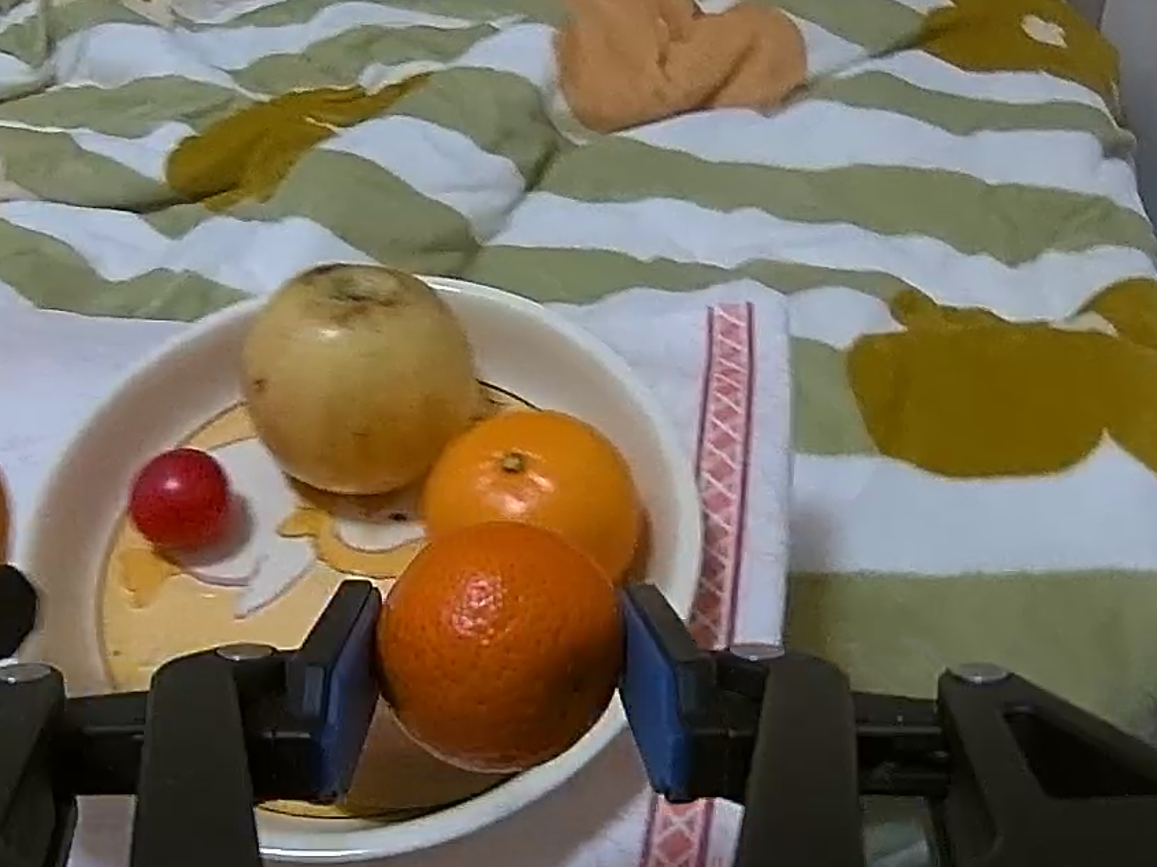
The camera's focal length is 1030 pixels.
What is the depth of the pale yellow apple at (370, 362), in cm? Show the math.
True size ≈ 7.1 cm
Edges: (277, 465), (436, 290)
Apparent size = √((436 - 277)² + (465 - 290)²) = 236 px
Distance from the camera = focal length · true size / apparent size = 1030 · 7.1 / 236 = 31.0 cm
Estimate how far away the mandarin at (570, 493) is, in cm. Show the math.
True size ≈ 5.8 cm
Edges: (436, 461), (645, 511)
Apparent size = √((645 - 436)² + (511 - 461)²) = 215 px
Distance from the camera = focal length · true size / apparent size = 1030 · 5.8 / 215 = 27.8 cm
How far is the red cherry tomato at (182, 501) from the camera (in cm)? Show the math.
True size ≈ 3.3 cm
Edges: (148, 463), (220, 545)
Apparent size = √((220 - 148)² + (545 - 463)²) = 109 px
Distance from the camera = focal length · true size / apparent size = 1030 · 3.3 / 109 = 31.2 cm
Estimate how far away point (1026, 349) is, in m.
0.472
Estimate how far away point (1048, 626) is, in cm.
39.2
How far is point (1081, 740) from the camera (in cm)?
7.6
